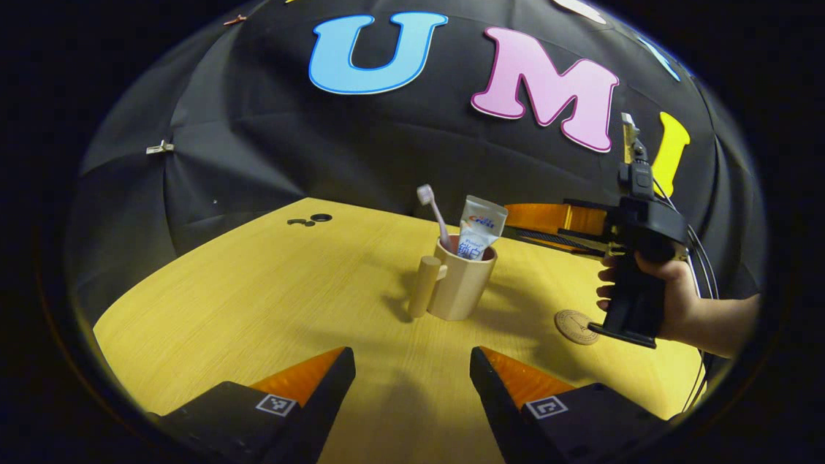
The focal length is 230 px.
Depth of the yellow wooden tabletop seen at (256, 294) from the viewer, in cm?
About 25.4 centimetres.
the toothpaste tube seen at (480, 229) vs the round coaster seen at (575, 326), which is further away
The round coaster is more distant.
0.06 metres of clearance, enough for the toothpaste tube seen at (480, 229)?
Yes
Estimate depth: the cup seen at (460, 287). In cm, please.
Its depth is about 25.8 centimetres.
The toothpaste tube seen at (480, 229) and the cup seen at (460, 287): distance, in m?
~0.078 metres
